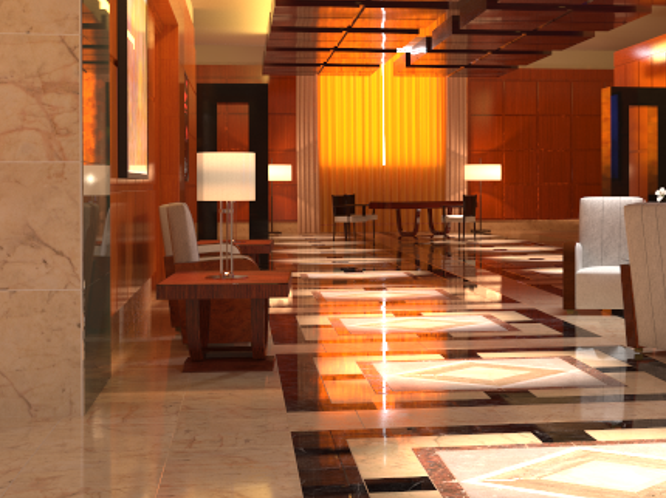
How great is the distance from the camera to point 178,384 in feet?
25.0

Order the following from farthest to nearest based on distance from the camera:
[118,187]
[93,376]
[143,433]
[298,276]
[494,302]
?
1. [298,276]
2. [494,302]
3. [118,187]
4. [93,376]
5. [143,433]

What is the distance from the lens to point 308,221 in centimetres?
3083

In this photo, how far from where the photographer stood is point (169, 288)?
7727mm

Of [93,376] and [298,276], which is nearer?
[93,376]

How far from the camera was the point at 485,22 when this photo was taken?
18427 mm

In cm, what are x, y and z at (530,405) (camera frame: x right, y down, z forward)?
(96, 77, 665)

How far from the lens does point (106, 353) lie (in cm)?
766

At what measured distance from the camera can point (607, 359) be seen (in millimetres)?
8327

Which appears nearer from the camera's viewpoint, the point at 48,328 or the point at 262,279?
the point at 48,328

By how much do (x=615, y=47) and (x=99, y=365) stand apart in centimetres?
2490

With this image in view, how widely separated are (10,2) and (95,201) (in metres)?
1.12

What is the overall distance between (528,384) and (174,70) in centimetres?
795

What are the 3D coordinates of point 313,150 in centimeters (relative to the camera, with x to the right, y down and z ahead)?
(-42, -220, 3076)

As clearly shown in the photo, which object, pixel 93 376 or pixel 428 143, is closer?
pixel 93 376

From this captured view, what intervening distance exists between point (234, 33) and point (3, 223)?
2207cm

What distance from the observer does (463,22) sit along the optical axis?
62.0 feet

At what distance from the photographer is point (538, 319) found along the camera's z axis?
35.6 ft

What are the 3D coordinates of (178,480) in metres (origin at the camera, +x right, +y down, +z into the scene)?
(-0.56, 0.85, 5.16)

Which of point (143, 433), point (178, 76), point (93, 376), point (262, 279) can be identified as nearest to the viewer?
point (143, 433)

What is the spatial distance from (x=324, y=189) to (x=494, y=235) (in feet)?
14.7

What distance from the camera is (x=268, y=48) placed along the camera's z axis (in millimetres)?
22690

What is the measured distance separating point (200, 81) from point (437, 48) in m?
9.77
